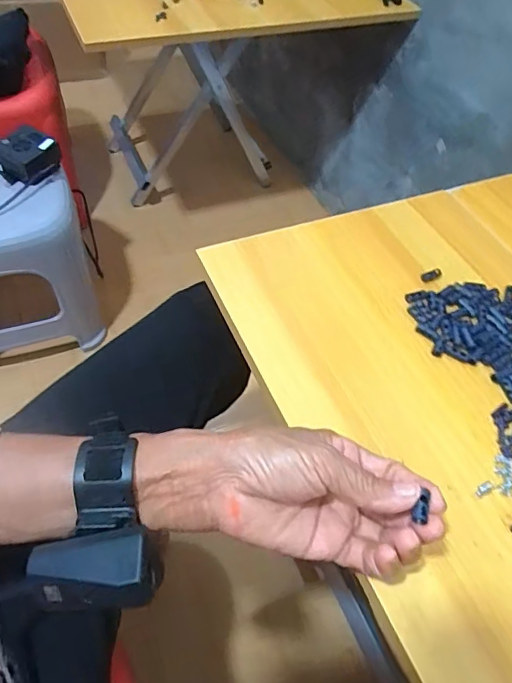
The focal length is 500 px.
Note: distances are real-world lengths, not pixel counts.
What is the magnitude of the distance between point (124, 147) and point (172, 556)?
1019 mm

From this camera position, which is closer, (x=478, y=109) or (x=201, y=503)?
(x=201, y=503)

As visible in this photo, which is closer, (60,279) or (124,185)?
(60,279)

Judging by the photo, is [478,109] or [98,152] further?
[98,152]

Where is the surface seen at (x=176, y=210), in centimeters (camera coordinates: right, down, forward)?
(-20.1, -32.8, 119.0)

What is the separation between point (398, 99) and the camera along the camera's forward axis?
97.9 centimetres

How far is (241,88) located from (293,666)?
1.090m

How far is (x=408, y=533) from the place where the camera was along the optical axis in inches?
11.58

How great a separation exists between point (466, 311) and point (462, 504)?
0.167 meters

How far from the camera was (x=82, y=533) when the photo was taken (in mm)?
288

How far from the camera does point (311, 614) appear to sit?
0.771 meters

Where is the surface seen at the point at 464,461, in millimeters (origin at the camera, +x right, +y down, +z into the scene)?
(143, 80, 391)

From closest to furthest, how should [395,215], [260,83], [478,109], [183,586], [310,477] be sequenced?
[310,477]
[395,215]
[183,586]
[478,109]
[260,83]

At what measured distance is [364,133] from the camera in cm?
109.1

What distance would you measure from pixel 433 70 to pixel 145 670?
104.4cm

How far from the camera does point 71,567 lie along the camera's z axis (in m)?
0.273

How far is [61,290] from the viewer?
790 millimetres

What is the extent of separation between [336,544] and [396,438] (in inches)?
4.34

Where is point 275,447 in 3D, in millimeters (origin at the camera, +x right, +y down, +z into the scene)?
(9, 58, 301)

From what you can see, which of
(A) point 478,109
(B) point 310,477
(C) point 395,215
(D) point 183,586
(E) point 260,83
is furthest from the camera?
(E) point 260,83

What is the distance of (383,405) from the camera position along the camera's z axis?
40.9 centimetres

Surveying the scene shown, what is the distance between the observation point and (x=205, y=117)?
3.895 ft

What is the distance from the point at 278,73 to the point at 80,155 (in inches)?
20.47
